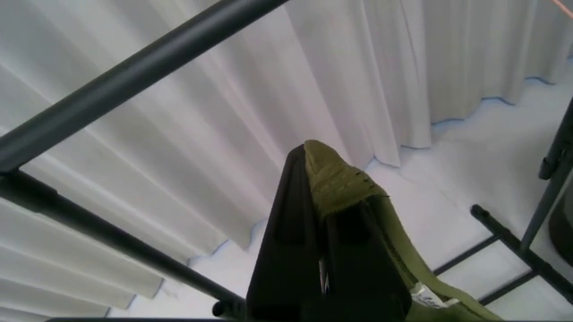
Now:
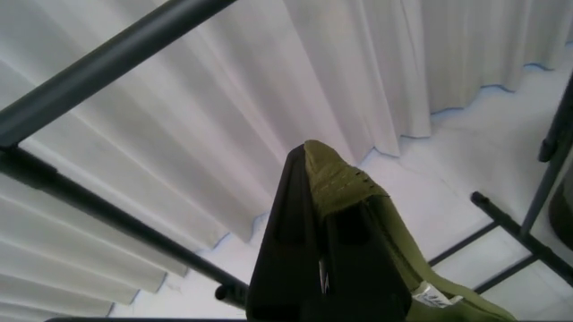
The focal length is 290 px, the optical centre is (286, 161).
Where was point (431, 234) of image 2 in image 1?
[431, 246]
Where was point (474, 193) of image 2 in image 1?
[474, 206]
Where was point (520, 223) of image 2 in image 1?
[520, 237]
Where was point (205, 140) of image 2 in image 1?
[206, 148]
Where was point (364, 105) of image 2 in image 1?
[366, 115]
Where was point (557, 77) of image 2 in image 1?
[558, 92]
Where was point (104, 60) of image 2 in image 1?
[107, 89]
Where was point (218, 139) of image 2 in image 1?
[218, 146]
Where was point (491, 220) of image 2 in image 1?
[490, 234]
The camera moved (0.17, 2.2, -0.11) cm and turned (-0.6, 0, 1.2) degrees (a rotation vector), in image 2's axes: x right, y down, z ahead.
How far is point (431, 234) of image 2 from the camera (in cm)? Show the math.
Same point in image 1: (431, 246)
Lens distortion: small
Corrected for the turn = (431, 246) rotated by (0.6, 0, -1.2) degrees = (432, 240)
Disparity in y = 240 - 234 = 6 px, too small to triangulate
Estimated depth ≈ 110.0 cm
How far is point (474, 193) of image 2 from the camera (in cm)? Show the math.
Same point in image 1: (474, 206)
Lens distortion: small
Corrected for the turn = (474, 206) rotated by (0.6, 0, -1.2) degrees = (475, 199)
Disparity in y = 199 - 193 = 6 px, too small to triangulate
Estimated depth ≈ 109.7 cm
